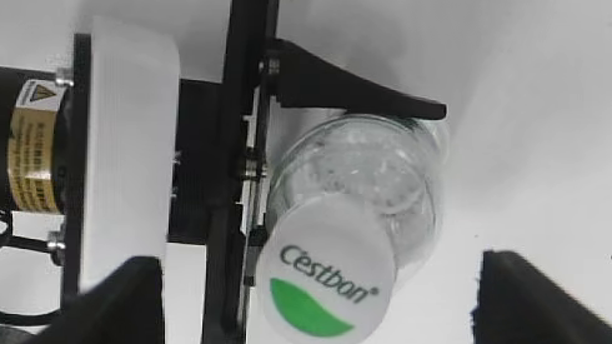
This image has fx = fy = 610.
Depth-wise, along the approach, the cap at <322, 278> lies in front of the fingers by 1.3 cm.
